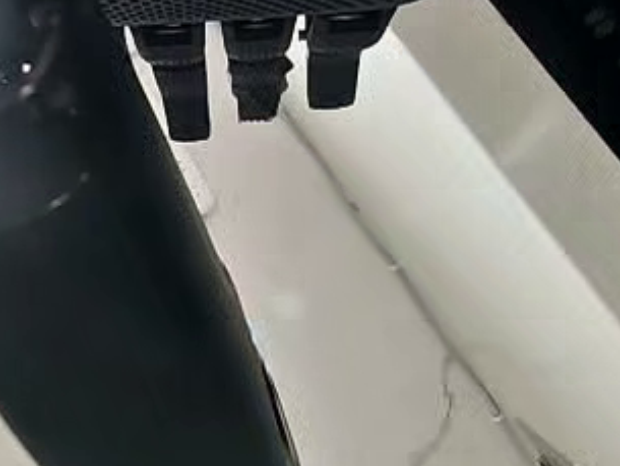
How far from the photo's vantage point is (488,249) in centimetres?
41.7

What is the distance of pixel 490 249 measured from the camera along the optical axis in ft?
1.35

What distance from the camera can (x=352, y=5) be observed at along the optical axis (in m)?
0.08

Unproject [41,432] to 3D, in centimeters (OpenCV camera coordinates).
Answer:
(-3.7, 2.8, 8.2)

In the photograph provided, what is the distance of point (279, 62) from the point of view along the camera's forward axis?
0.14 m

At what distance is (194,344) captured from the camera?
0.264 feet

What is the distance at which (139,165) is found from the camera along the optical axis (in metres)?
0.07

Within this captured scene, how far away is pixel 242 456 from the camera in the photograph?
3.59 inches

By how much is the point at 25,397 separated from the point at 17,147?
0.04 m

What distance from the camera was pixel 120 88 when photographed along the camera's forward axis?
69 millimetres

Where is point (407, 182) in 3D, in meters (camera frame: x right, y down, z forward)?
(0.069, -0.038, 0.476)

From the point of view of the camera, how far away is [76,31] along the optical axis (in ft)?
0.21

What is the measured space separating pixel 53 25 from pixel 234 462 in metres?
0.07

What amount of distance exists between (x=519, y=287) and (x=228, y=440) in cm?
35.3

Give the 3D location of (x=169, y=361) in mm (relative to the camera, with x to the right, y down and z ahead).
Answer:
(-18, 17, 79)

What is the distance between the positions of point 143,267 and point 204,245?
0.038ft
